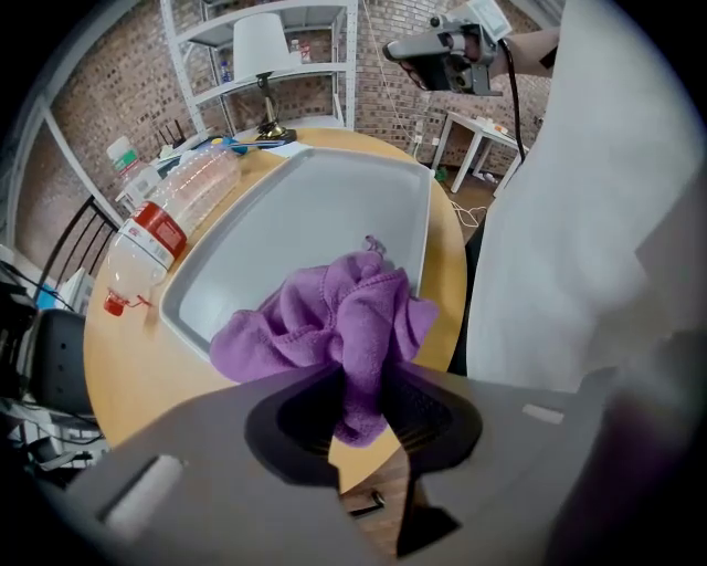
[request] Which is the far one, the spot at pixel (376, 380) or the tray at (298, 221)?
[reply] The tray at (298, 221) is deeper.
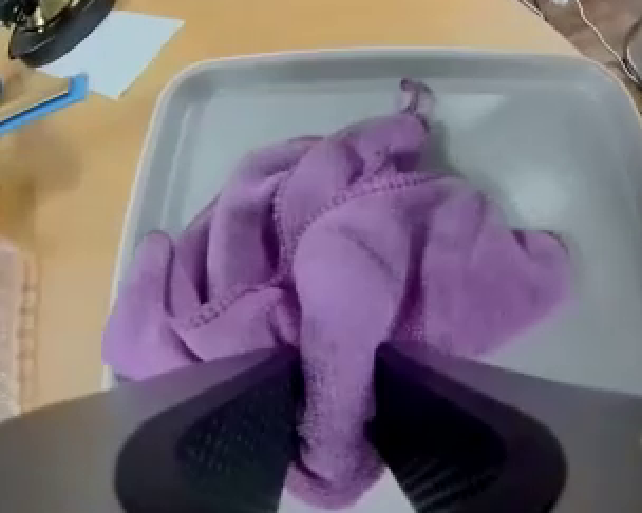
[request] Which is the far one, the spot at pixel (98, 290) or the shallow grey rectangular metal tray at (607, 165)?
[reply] The spot at pixel (98, 290) is deeper.
